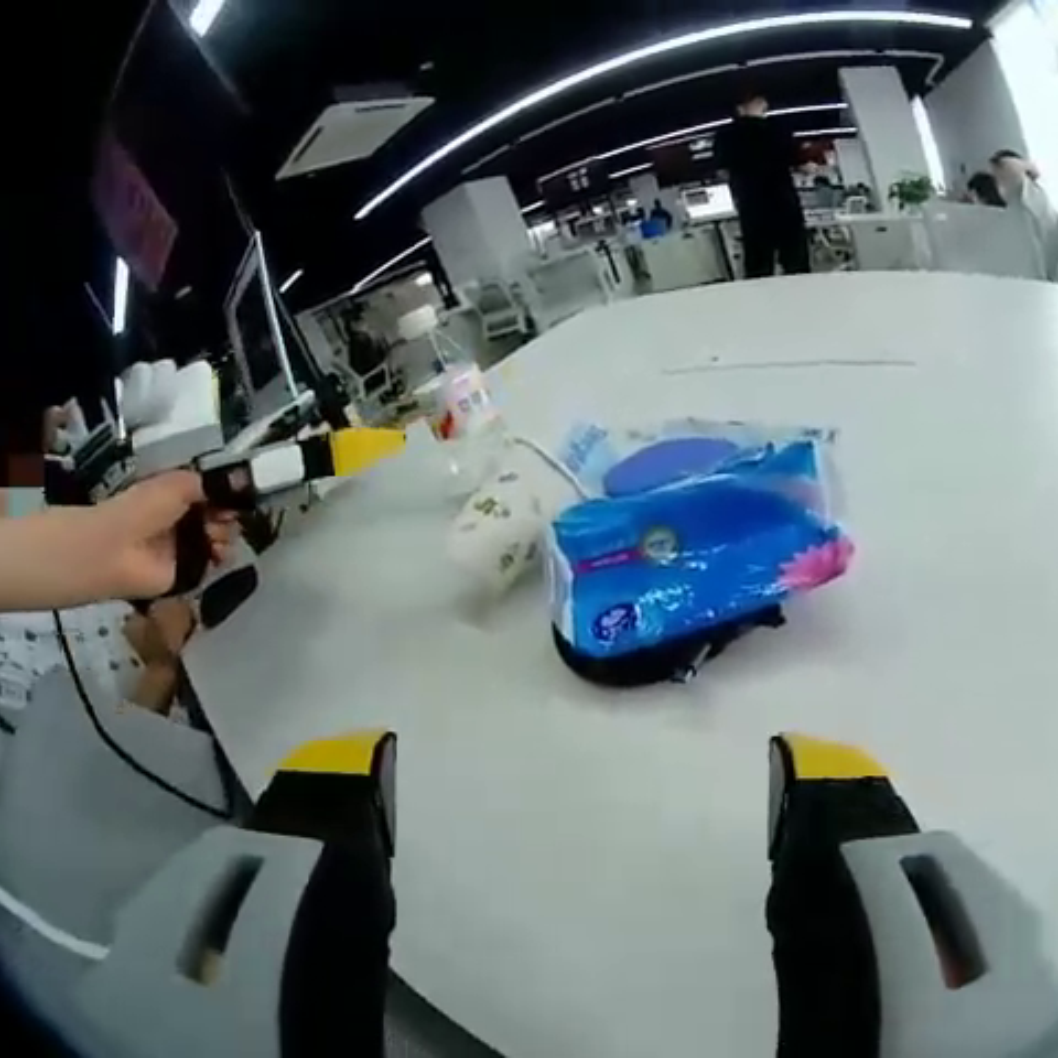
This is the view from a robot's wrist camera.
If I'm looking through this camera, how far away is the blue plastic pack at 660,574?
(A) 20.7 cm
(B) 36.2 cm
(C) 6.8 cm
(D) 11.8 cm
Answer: A
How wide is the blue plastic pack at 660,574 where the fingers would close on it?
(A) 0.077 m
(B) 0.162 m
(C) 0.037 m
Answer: A
